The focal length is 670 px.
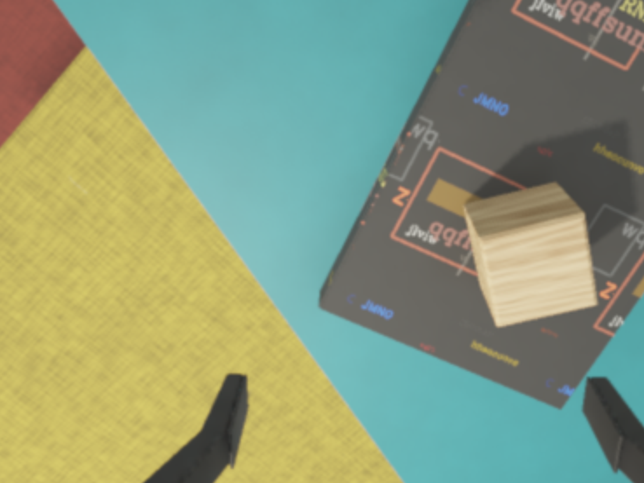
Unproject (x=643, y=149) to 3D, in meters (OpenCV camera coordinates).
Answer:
(0.134, -0.039, 0.276)

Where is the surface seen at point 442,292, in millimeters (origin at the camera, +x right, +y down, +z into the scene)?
(55, 23, 305)

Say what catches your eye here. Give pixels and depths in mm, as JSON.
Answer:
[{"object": "block", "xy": [531, 253], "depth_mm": 253}, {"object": "book", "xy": [576, 114], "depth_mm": 271}]

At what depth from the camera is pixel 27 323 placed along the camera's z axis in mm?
342

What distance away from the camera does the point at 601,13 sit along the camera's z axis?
256 mm

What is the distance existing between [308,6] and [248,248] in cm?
11.4

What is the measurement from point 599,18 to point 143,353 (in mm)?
260

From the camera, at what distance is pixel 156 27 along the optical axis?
0.927 feet

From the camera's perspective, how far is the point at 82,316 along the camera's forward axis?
1.112ft

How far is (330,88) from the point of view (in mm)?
289

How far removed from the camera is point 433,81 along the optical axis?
0.892 ft

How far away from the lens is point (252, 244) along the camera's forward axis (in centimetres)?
32.0

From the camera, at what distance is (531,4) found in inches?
10.07
